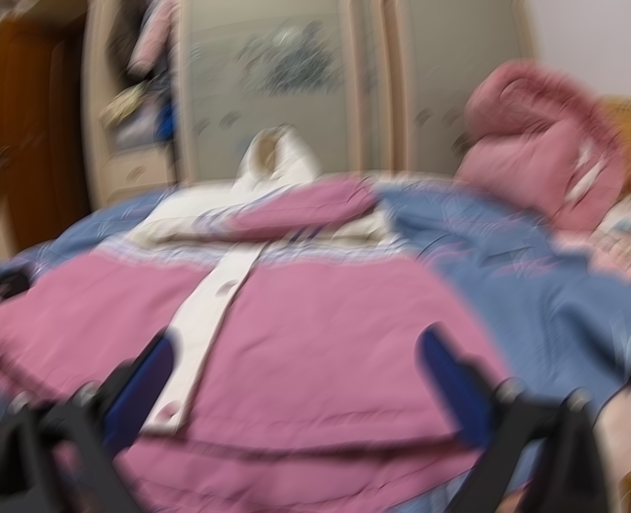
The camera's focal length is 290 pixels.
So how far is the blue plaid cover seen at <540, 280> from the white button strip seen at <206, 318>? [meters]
0.401
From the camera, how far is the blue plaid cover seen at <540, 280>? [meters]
0.296
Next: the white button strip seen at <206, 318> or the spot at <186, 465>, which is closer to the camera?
spot at <186, 465>
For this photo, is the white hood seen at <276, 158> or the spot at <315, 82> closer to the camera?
white hood seen at <276, 158>
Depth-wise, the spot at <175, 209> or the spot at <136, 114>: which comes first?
spot at <175, 209>
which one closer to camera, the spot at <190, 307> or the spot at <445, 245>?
spot at <190, 307>
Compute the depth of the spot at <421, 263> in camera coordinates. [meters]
0.353
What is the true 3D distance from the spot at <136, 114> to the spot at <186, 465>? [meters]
1.570
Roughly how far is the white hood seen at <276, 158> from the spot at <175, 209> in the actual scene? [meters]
0.349
